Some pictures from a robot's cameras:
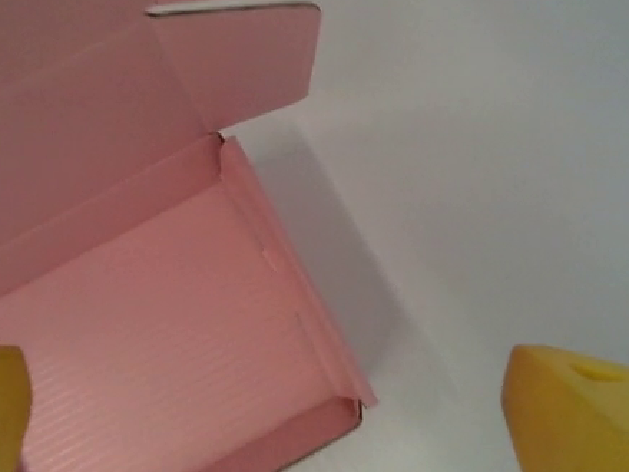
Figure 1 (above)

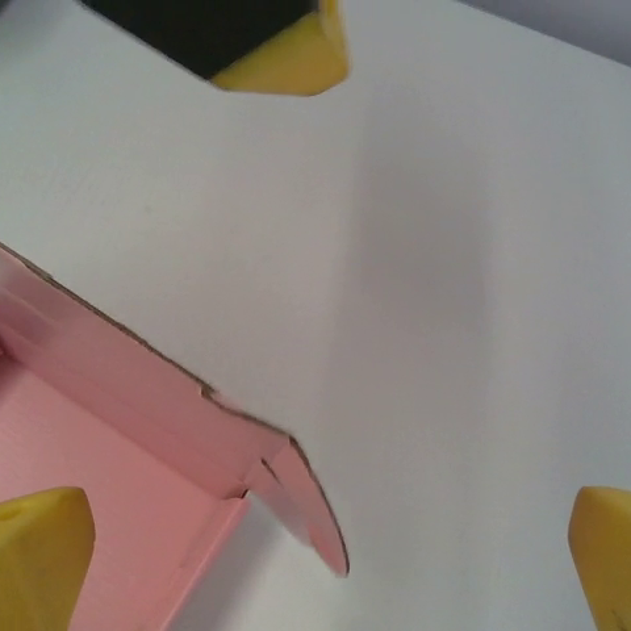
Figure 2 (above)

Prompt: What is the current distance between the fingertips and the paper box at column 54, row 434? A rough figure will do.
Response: I'd put it at 22 cm.

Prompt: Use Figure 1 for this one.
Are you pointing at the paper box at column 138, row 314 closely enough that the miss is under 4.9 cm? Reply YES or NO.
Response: NO.

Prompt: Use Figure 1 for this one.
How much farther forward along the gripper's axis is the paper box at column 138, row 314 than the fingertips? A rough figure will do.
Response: Around 11 cm to go.

